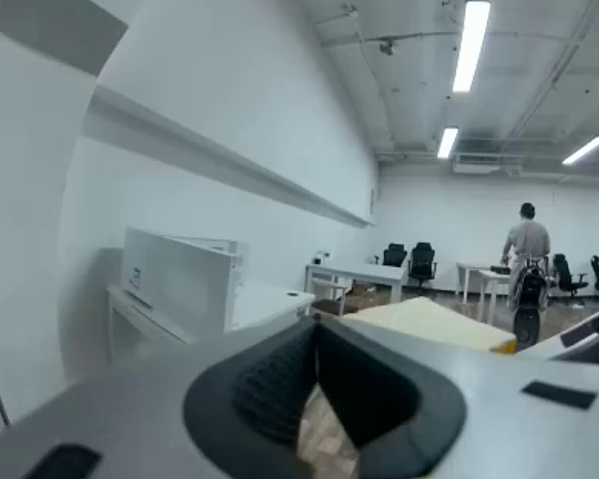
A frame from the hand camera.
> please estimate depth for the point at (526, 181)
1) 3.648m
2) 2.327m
1
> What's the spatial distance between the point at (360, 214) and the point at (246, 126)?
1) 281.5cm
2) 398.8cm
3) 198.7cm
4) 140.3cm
1
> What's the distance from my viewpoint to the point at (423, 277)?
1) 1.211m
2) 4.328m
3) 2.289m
2
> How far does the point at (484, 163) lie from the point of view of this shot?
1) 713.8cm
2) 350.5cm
2
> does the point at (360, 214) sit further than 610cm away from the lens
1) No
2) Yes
1
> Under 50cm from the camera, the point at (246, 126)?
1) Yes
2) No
2
